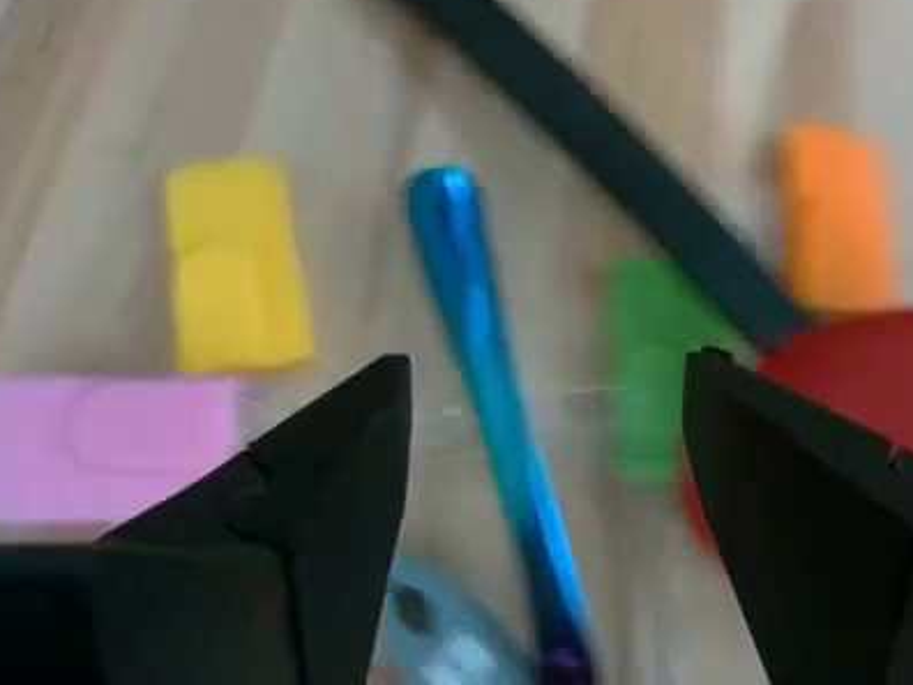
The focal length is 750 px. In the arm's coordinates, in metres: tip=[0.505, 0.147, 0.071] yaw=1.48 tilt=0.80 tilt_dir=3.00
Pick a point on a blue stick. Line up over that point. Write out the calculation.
Blue stick: at (478, 374)
Going straight down, the gripper lands at: (523, 483)
Offset right in the picture ≈ -0.010 m
Offset up in the picture ≈ 0.026 m
Picture right, in the arm's axes = (cos(yaw), sin(yaw)) = (cos(1.48), sin(1.48)) = (0.091, 0.996)
Picture up, in the arm's axes = (-sin(yaw), cos(yaw)) = (-0.996, 0.091)
Move = offset right × picture right + offset up × picture up = -0.010 × (0.091, 0.996) + 0.026 × (-0.996, 0.091) = (-0.027, -0.008) m
New position = tip + move = (0.505, 0.147) + (-0.027, -0.008) = (0.478, 0.139) m
Distance to move = √((-0.027)² + (-0.008)²) = 0.028 m
Lined up to begin with (within 0.02 m)? 0.028 ≥ 0.02, so no
